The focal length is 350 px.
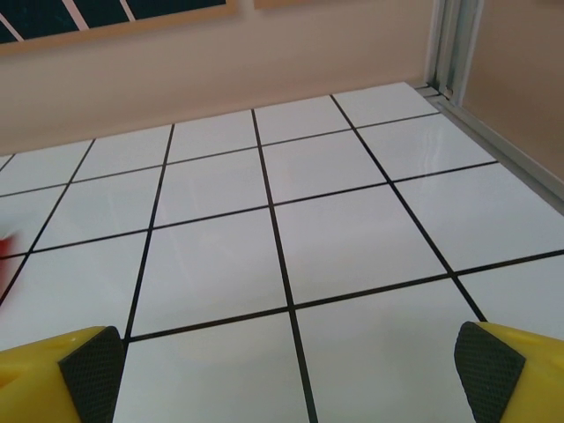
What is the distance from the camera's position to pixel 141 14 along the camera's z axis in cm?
38.9

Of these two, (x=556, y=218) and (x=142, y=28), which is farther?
(x=142, y=28)

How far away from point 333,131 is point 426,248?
0.180 metres

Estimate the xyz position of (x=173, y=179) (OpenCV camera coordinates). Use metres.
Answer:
(-0.104, -0.035, 0.334)

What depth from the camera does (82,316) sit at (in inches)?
8.78

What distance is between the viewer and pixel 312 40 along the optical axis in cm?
43.1

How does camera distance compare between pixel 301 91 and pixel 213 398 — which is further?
pixel 301 91

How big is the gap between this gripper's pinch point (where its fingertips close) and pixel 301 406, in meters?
0.093

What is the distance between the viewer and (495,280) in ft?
0.671

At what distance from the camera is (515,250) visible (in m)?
0.219

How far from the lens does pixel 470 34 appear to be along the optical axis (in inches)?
16.41

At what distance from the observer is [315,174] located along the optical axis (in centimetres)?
30.9

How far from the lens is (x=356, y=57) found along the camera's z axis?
1.484 feet

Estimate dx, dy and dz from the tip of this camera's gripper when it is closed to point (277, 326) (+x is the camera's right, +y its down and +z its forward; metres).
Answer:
(-0.005, 0.030, 0.107)

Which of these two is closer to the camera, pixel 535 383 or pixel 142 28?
pixel 535 383

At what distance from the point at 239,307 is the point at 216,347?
0.027 meters

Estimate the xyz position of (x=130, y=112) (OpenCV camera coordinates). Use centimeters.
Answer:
(-19.7, -13.4, 45.1)

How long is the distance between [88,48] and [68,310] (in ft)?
1.055

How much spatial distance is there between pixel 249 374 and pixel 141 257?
12.8cm

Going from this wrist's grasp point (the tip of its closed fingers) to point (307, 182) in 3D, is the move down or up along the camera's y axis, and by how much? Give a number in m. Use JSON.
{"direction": "up", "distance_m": 0.062}

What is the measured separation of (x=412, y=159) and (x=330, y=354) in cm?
19.8

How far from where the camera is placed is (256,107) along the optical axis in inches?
18.67

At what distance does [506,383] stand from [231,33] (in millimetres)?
438

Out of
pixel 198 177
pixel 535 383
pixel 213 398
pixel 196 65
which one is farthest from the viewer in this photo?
pixel 196 65

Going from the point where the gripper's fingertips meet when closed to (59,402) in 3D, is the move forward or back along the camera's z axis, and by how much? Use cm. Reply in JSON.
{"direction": "back", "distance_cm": 2.4}

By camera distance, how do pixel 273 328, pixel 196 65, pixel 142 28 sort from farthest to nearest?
pixel 196 65, pixel 142 28, pixel 273 328

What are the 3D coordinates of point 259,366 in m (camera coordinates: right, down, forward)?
(-0.012, 0.080, 0.184)
